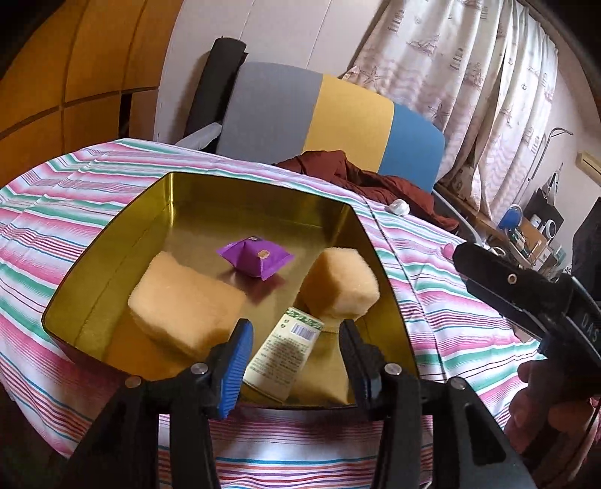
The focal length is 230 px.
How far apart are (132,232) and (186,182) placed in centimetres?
11.5

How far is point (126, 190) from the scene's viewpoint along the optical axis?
0.303 metres

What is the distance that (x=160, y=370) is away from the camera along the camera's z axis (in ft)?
0.464

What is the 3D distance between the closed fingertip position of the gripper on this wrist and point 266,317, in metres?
0.083

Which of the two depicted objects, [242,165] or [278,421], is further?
[242,165]

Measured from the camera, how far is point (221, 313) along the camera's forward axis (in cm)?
13.8

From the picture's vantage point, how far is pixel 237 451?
11.2 cm

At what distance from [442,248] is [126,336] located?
1.922ft

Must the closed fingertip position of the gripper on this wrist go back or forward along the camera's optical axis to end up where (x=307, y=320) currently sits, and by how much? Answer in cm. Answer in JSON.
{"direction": "forward", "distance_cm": 3.6}

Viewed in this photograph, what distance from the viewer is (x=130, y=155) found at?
41.0cm

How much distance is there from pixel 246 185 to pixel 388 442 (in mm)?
321

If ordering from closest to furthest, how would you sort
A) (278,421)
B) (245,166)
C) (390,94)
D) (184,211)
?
(278,421), (184,211), (245,166), (390,94)

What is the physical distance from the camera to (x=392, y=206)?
49.7 centimetres

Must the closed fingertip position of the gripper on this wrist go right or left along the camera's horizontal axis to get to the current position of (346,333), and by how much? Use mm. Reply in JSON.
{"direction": "right", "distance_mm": 25}

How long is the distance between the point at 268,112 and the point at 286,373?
1.023m

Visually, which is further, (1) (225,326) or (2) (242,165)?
(2) (242,165)

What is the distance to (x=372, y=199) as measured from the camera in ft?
2.038

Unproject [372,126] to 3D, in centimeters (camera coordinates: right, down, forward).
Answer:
(36.1, -63.5, 90.0)

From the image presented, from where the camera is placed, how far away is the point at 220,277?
227 mm

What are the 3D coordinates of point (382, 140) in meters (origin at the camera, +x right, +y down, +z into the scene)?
(0.414, -0.581, 0.933)

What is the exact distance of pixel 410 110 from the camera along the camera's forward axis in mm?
910

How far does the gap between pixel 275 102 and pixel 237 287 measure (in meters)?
0.939

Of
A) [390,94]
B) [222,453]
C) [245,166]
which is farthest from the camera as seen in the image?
[390,94]

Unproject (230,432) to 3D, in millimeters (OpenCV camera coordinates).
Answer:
(-44, 114, 122)

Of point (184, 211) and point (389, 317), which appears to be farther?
point (184, 211)

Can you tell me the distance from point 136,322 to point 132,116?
1145 mm

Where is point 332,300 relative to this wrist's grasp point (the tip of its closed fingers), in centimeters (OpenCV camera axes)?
(2.8, -0.7, 4.0)
